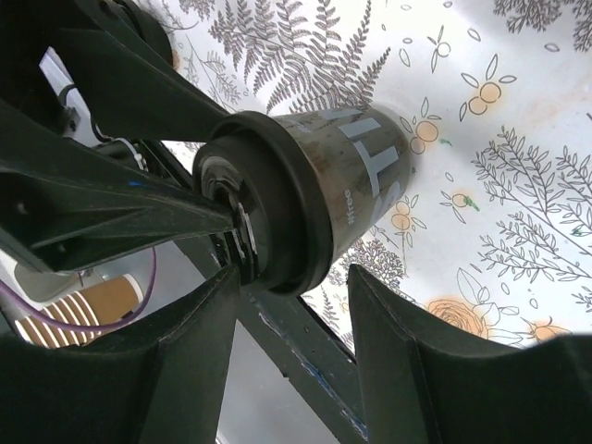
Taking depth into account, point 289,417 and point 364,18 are 45 cm apart.
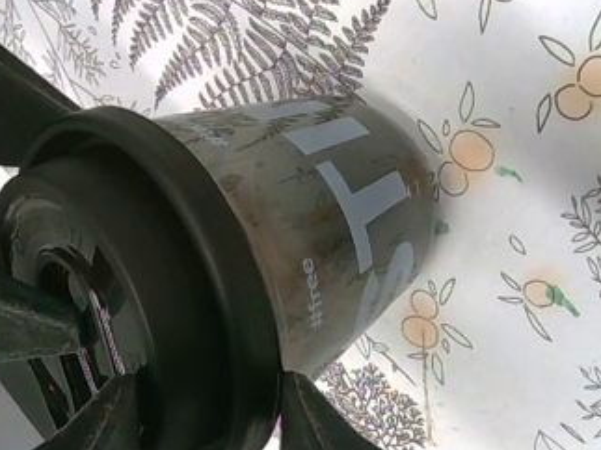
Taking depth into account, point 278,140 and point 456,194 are 7 cm apart.
